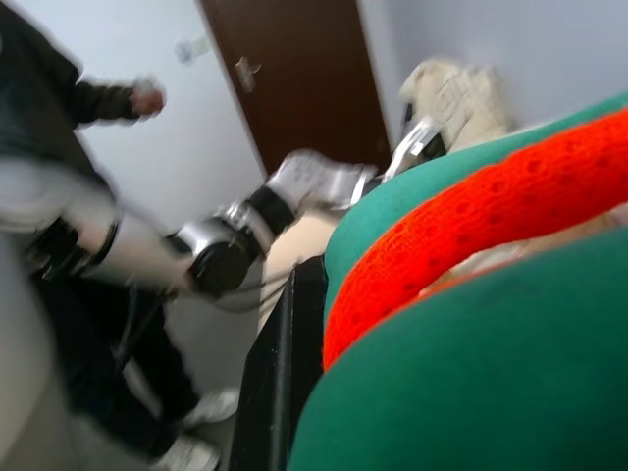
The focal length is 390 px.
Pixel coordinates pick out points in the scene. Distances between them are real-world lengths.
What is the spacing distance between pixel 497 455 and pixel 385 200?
4.4cm

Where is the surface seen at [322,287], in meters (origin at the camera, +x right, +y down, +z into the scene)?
(0.003, 0.010, 0.073)

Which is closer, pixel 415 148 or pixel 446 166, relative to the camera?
pixel 446 166

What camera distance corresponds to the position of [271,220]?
39.4 centimetres

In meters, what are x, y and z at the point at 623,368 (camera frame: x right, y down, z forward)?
(0.039, 0.017, 0.047)

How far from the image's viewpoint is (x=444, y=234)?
6.0cm

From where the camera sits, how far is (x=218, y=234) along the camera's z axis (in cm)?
36.0

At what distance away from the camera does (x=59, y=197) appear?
0.926ft

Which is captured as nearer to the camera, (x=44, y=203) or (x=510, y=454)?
(x=510, y=454)

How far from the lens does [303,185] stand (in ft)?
1.358

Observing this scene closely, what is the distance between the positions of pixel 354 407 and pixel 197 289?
0.317 metres

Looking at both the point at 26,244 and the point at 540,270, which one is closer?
the point at 540,270

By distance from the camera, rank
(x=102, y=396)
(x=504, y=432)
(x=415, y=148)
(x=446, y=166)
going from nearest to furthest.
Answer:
1. (x=504, y=432)
2. (x=446, y=166)
3. (x=415, y=148)
4. (x=102, y=396)

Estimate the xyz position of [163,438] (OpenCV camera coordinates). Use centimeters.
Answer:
(-37.7, 52.8, 99.6)

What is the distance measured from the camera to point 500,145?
6.8 cm

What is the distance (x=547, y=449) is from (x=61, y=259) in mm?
320

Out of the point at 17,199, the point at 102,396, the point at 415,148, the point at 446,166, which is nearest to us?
the point at 446,166

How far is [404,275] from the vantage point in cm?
6.0

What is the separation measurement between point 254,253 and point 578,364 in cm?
34.6

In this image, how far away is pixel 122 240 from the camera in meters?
0.309

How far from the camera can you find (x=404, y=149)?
1.315 feet

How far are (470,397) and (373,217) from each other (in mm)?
36
